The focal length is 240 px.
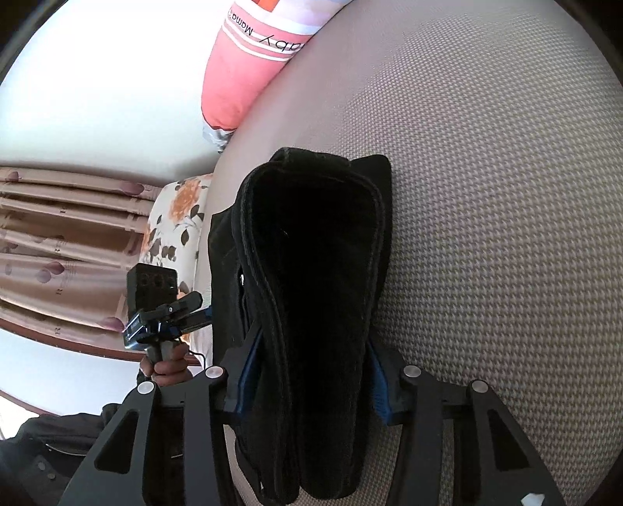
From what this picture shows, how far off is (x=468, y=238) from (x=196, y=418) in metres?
0.100

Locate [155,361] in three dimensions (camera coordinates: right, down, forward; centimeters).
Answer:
(-20.2, 12.7, 24.6)

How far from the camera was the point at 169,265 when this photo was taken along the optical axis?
703 mm

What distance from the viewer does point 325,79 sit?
180mm

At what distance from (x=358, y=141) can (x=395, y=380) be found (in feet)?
0.406

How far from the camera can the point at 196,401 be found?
0.055m

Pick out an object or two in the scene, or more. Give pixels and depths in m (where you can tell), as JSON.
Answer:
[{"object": "floral cloth", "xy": [175, 222], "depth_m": 0.745}, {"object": "pants", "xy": [319, 241]}]

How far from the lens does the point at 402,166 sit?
9.7 cm

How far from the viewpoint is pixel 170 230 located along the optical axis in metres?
0.745

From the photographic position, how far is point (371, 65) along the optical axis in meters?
0.124

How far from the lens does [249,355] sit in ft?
0.271

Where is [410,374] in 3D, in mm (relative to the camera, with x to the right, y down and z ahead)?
(34, 38, 71)

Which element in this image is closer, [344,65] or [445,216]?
[445,216]

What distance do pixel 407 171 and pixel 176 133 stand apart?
881mm

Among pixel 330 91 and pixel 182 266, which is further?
pixel 182 266

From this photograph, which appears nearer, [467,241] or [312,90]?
[467,241]

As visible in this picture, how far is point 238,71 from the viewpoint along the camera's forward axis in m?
0.333

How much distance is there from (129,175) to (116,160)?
154mm
